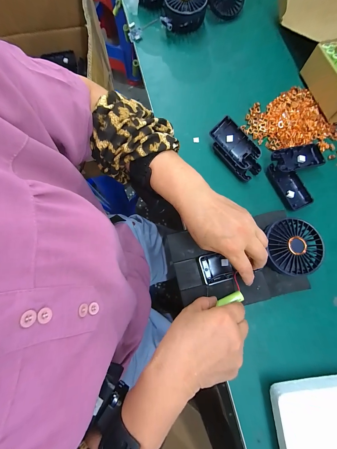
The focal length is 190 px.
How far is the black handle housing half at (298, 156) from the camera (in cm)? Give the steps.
Edges: (271, 161), (320, 151)
Physical size ~ 9.2 cm
Size in the image = sqrt((320 - 271)**2 + (161 - 151)**2) = 50 px
Depth = focal length * physical size / size in the image = 190 * 9.2 / 50 = 35.0 cm
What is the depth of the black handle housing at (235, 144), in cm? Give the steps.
Edges: (214, 127), (258, 174)
Physical size ~ 11.6 cm
Size in the image = sqrt((258 - 214)**2 + (174 - 127)**2) = 64 px
Depth = focal length * physical size / size in the image = 190 * 11.6 / 64 = 34.4 cm
